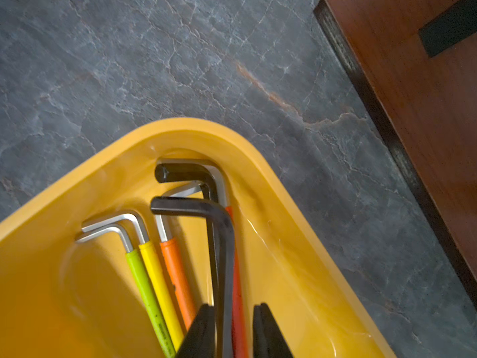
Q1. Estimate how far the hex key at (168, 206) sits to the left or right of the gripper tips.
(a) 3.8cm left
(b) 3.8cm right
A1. (a) 3.8cm left

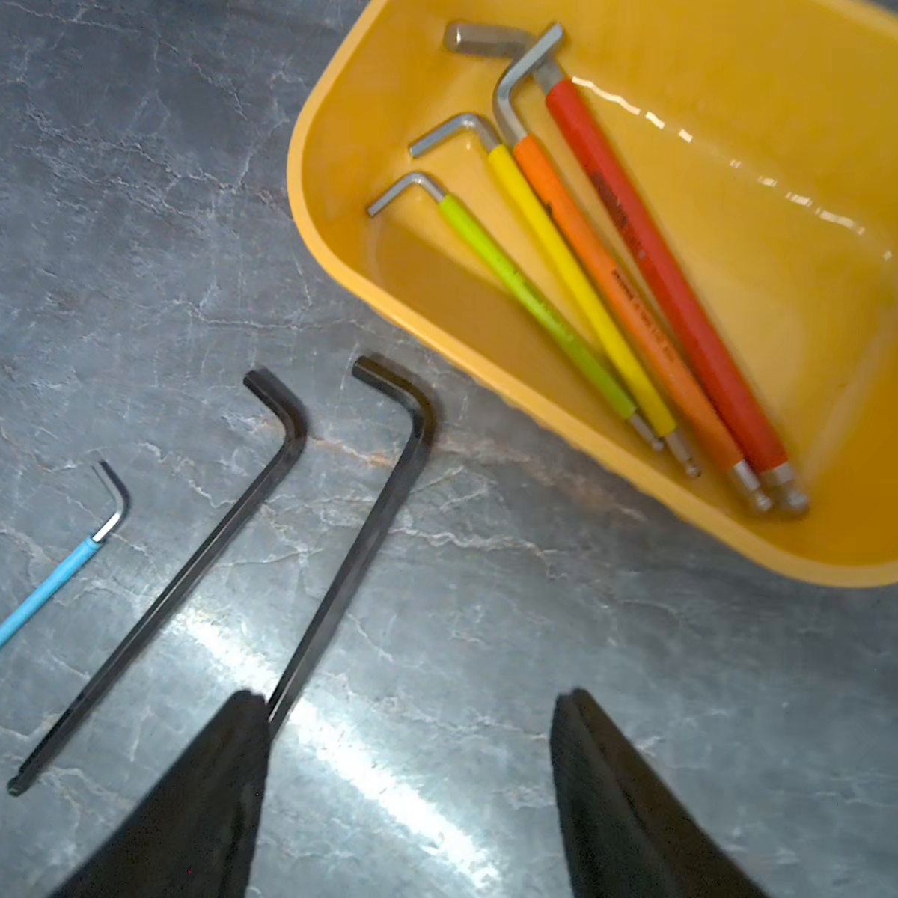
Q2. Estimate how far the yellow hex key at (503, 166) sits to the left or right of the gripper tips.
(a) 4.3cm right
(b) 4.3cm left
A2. (a) 4.3cm right

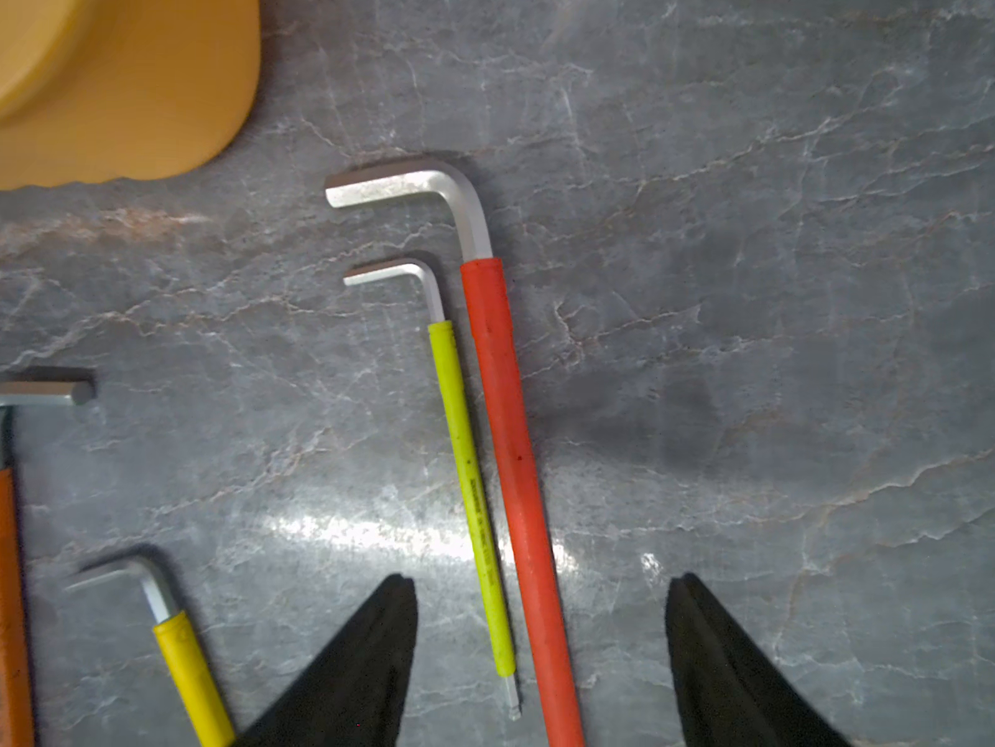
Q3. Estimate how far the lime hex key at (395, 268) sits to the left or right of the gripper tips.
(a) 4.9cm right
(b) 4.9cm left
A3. (b) 4.9cm left

